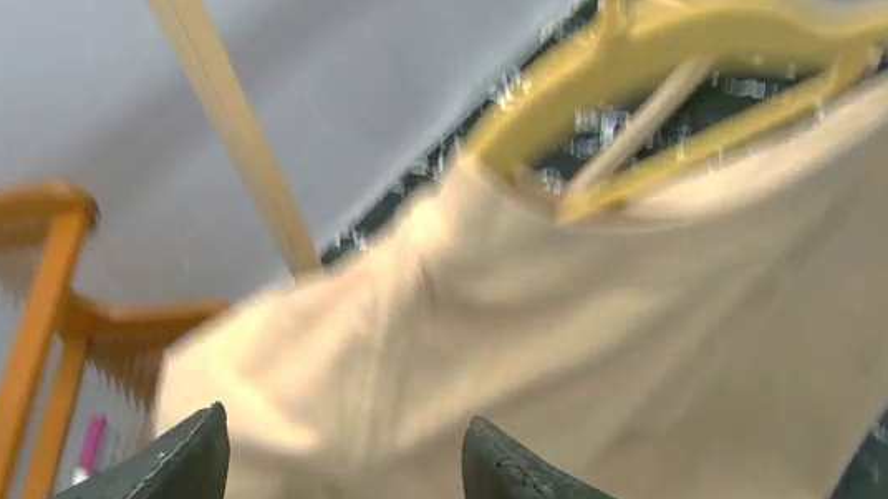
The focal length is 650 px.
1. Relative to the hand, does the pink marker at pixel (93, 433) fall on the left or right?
Left, judging by the image.
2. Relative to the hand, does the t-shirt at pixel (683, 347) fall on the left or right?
Right, judging by the image.
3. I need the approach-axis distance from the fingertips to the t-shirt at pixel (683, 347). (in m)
0.086 m or so.
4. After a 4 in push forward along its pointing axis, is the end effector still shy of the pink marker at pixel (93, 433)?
yes
